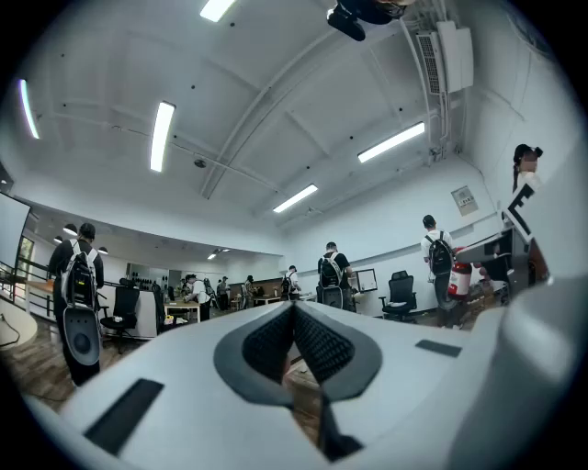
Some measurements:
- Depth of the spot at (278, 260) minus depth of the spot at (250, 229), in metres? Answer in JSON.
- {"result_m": 1.10}
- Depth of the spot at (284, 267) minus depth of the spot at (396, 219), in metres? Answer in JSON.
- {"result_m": 1.97}
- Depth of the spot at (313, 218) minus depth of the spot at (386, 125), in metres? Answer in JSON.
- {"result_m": 2.48}
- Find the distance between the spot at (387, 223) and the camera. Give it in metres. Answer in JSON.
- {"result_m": 2.87}
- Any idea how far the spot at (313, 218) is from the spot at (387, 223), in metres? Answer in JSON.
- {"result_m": 2.13}
